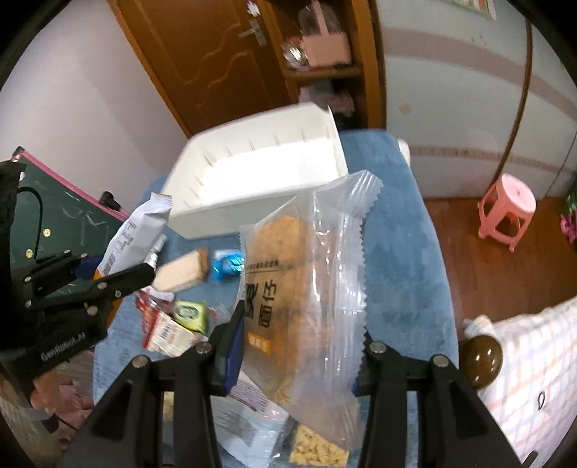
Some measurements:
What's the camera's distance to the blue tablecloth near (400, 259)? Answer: The blue tablecloth near (400, 259) is at a depth of 0.268 m.
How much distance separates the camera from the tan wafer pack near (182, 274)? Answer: The camera's distance to the tan wafer pack near (182, 274) comes out to 0.334 m.
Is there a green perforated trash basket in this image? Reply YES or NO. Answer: NO
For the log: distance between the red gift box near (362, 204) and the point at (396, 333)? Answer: This photo doesn't show any red gift box.
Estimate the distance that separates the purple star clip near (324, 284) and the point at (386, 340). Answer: I don't see any purple star clip in this image.
